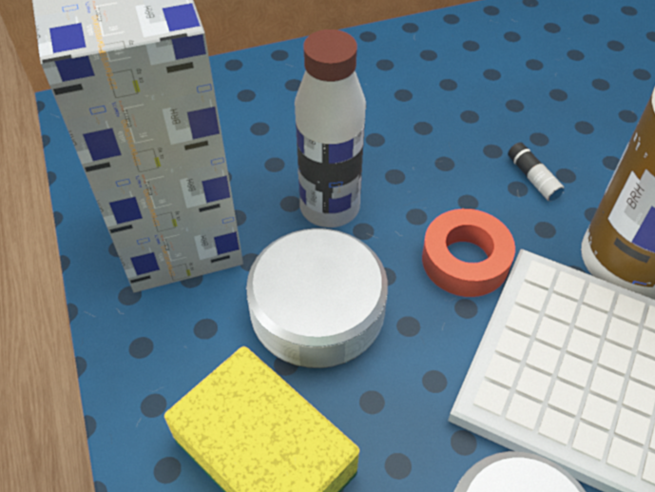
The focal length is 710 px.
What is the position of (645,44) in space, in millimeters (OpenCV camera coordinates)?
(279, -177, 616)

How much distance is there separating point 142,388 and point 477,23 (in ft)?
1.415

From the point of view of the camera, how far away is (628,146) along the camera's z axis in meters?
0.407

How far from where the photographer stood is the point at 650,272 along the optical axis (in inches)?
17.02

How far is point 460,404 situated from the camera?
0.398 m

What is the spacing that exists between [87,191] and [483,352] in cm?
29.9

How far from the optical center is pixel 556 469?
255 mm

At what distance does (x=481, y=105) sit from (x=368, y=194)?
13.5cm

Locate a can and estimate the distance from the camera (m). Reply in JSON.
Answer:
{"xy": [317, 297], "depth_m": 0.416}

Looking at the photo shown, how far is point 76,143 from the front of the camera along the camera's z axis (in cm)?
35.3

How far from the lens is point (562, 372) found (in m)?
0.406

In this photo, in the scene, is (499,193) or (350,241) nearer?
(350,241)

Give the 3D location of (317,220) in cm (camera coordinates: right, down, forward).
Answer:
(-0.7, -1.8, 48.9)

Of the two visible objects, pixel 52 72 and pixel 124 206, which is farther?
pixel 124 206

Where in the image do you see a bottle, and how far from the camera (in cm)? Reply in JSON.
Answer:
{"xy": [330, 129], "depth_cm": 41.9}

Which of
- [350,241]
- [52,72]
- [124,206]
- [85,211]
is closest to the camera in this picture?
[52,72]

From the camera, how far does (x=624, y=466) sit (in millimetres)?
373

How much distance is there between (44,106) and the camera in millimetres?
567

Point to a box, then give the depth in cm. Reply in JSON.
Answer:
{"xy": [141, 114], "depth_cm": 35.1}

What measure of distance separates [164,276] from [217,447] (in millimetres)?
136
